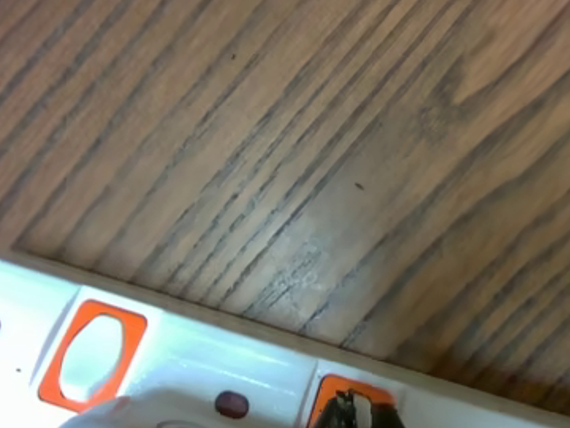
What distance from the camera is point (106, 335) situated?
0.113 meters

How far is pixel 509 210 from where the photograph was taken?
12.1cm

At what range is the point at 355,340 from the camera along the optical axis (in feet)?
0.411

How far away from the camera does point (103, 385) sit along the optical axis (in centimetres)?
10.9

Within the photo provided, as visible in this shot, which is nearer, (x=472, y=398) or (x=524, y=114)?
(x=472, y=398)

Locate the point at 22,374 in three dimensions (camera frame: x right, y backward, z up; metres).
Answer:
(-0.053, -0.113, -0.033)

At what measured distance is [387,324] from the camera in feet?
0.407

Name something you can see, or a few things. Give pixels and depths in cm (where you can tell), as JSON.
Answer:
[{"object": "socket", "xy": [8, 298], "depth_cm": 11.8}, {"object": "switch", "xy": [334, 390]}]

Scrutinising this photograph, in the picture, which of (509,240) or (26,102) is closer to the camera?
(509,240)

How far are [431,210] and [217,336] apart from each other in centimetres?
5.9

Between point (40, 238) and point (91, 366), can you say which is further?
point (40, 238)

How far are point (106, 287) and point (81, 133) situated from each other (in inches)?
1.83

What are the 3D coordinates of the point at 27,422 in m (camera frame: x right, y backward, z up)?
(-0.052, -0.112, -0.043)

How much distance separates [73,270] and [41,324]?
0.064 ft

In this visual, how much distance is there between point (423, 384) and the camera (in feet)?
0.340

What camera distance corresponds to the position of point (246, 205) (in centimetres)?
13.5

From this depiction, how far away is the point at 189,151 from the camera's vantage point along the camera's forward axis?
0.457 ft

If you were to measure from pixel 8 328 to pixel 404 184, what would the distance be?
0.093 metres
